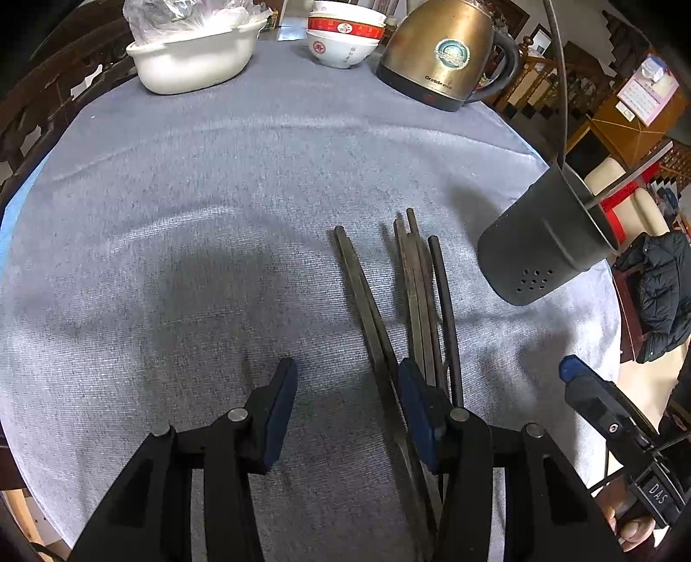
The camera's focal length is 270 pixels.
Input: The spot at pixel <207, 112> to the grey cloth near <194, 215>, how far?
Output: ~14.6cm.
Input: The dark perforated holder cup near <544, 241> to the spot at pixel <253, 337>, how far?
Output: ~18.6cm.
Input: The spot at pixel <201, 359> to the spot at pixel <456, 305>, how far?
Output: ~16.0cm.
Input: The spot at pixel <454, 263> to the spot at pixel <203, 233>, how far?
Output: ~17.5cm.
Input: What's the distance to the spot at pixel <207, 112> from the camera position?
Output: ~19.2cm.
Input: From the camera, how far is the dark perforated holder cup near <544, 241>?
Output: ~13.5cm.
Input: Looking at this photo, what's the depth of the spot at pixel <203, 233>?
Output: ~14.4cm.
Input: Which has the lower depth value, the grey cloth near <194, 215> or the spot at pixel <456, 305>?
Output: The grey cloth near <194, 215>.
